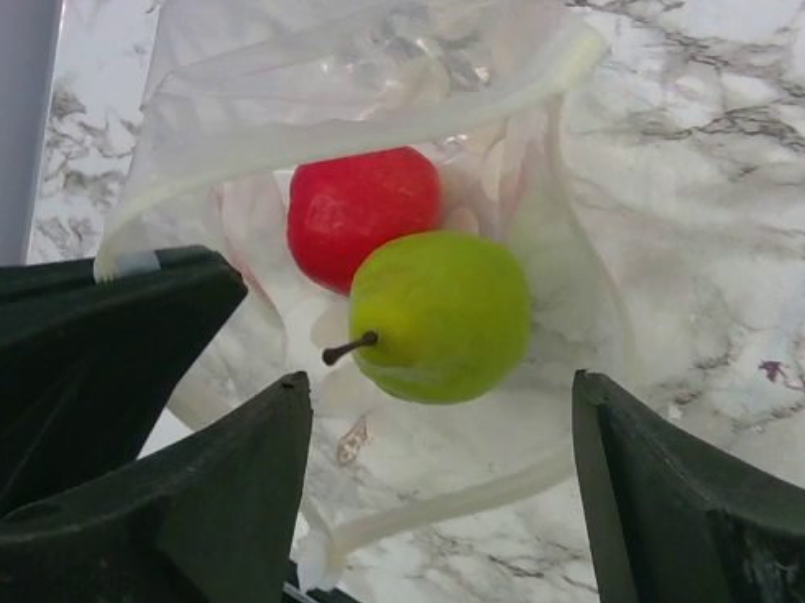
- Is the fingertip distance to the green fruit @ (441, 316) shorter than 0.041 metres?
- no
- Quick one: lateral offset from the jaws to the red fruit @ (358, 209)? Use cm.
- left 4.1 centimetres
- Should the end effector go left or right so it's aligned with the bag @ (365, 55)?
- left
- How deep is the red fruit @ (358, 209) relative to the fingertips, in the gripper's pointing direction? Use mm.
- 126 millimetres
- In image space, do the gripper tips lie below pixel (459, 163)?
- yes
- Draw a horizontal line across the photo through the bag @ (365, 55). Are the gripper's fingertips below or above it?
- below
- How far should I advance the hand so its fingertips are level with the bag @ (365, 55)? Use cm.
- 24.9 centimetres
